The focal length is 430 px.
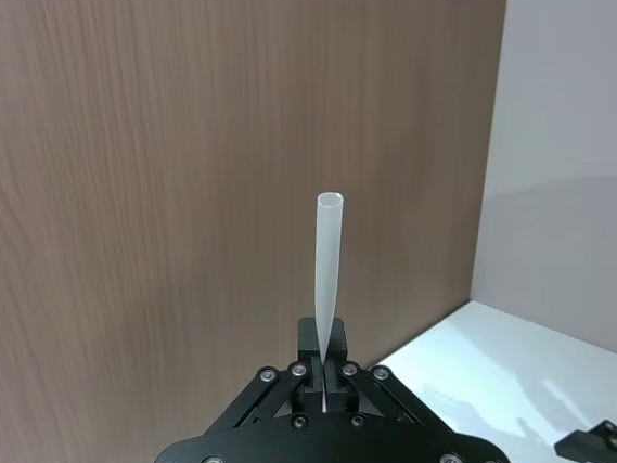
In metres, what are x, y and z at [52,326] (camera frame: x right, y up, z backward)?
(-0.187, -0.070, -0.306)

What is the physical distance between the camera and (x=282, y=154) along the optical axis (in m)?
0.417

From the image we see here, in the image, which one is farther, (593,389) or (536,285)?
(536,285)

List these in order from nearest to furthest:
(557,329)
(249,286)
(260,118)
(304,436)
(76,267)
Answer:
(304,436) → (76,267) → (260,118) → (249,286) → (557,329)

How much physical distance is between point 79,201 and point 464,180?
0.562 metres

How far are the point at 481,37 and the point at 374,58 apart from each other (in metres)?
0.236

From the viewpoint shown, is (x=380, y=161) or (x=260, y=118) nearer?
(x=260, y=118)

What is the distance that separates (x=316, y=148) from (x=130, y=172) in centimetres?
19.4

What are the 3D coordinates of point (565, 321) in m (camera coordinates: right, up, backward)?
(0.419, -0.147, -0.693)

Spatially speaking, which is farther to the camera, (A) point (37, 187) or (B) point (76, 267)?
(B) point (76, 267)

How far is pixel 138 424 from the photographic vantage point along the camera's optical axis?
0.377 m

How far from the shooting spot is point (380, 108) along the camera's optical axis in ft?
1.636

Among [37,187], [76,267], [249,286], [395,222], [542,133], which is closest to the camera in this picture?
[37,187]

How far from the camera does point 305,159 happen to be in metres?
0.440

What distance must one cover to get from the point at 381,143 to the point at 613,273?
1.352 feet

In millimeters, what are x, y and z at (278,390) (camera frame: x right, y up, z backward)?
(-10, -53, -142)

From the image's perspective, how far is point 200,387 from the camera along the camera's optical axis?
417 mm

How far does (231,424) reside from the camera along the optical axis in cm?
12.8

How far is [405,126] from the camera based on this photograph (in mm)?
539

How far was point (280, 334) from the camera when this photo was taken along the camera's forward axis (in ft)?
1.569

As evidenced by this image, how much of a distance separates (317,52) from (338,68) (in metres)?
0.035

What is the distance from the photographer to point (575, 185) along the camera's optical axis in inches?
24.76

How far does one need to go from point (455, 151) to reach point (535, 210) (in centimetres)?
17.1
